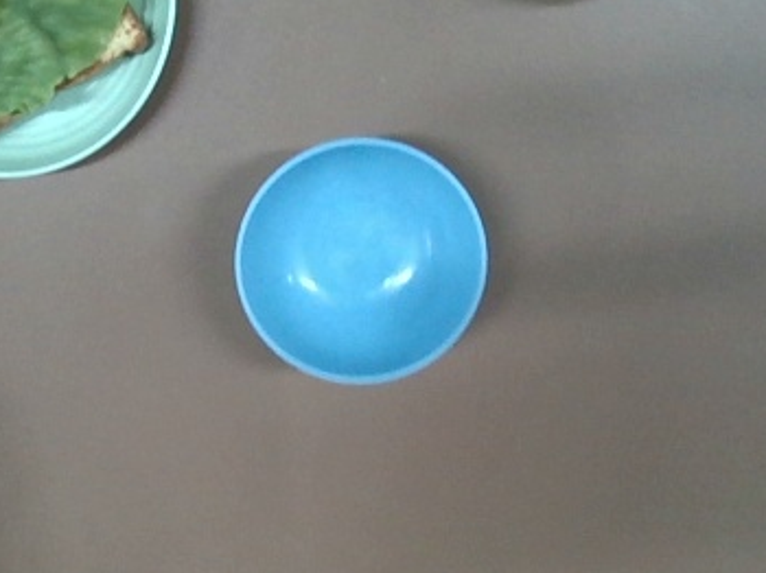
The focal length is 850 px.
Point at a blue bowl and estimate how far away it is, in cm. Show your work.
Pixel: (362, 239)
Edges: (273, 349), (449, 173)
Size in the image = √((449 − 273)² + (349 − 173)²) = 249 px
Actual size ≈ 13.6 cm
Depth = focal length × actual size / size in the image = 850 × 13.6 / 249 = 46.4 cm
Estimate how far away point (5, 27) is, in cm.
43.1
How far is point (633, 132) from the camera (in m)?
0.489
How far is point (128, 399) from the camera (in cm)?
54.3
